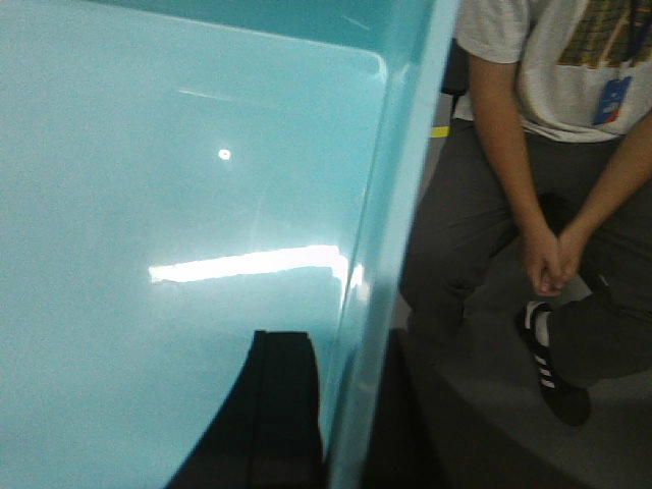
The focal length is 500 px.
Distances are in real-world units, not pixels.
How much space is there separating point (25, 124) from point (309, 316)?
130 millimetres

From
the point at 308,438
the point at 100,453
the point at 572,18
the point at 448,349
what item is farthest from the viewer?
the point at 448,349

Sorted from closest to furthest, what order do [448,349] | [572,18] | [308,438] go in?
[308,438] → [572,18] → [448,349]

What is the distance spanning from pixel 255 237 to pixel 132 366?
0.06m

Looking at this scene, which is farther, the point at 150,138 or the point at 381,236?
the point at 150,138

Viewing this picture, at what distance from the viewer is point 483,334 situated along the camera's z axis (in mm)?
1273

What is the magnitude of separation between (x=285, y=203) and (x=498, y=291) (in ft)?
4.10

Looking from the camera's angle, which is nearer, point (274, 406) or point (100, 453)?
point (274, 406)

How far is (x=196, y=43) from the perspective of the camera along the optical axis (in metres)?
0.20

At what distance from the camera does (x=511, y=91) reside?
2.758 feet

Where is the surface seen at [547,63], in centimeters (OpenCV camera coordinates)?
(34.8, -25.8, 79.6)

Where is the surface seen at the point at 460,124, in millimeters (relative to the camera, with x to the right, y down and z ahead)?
(251, -191, 935)

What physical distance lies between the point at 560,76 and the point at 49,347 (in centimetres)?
82.7

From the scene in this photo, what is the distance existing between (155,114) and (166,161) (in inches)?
0.80

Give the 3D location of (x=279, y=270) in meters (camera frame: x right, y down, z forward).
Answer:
(-0.016, 0.015, 0.178)

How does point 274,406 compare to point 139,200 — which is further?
point 139,200

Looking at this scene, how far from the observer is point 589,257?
2.995 feet

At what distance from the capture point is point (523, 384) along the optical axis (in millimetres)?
1216

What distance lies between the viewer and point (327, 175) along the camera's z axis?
18.8cm

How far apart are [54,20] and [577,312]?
1036 millimetres

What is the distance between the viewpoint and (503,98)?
835mm

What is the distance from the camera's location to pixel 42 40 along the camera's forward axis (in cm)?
19.8

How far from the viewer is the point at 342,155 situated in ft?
0.63
